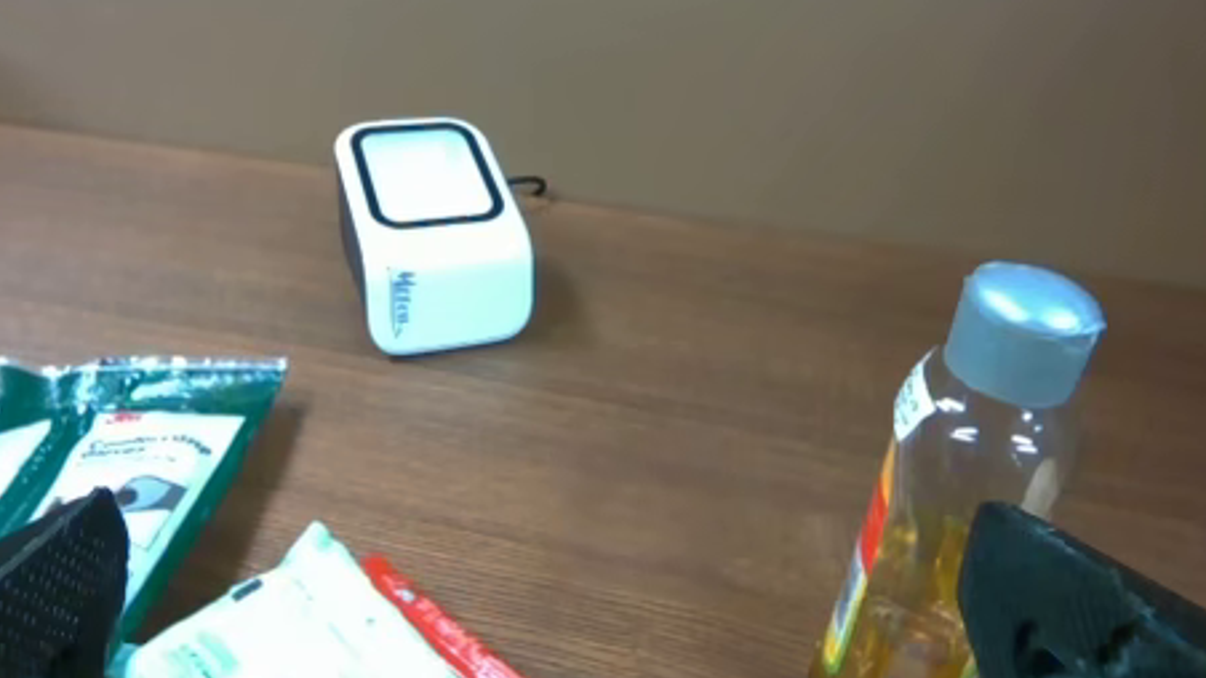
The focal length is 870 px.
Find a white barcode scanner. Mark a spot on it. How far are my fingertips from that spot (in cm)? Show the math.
Where the fingertips would meet: pixel (542, 542), depth: about 9.5 cm
White barcode scanner: pixel (430, 217), depth: about 44.8 cm
Ahead = object depth - fingertip depth = 44.8 - 9.5 = 35.3 cm
Right of the fingertips: about -5.8 cm
Down from the fingertips: about -3.9 cm
Distance = sqrt(ahead^2 + right^2 + down^2) = sqrt(35.3^2 + (-5.8)^2 + (-3.9)^2) = 36.0 cm
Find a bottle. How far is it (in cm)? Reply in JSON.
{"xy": [983, 444], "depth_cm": 21.7}
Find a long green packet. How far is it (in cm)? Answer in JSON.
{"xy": [134, 425], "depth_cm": 34.7}
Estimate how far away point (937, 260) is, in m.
0.593
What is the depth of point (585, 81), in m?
0.605
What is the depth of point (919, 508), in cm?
22.7
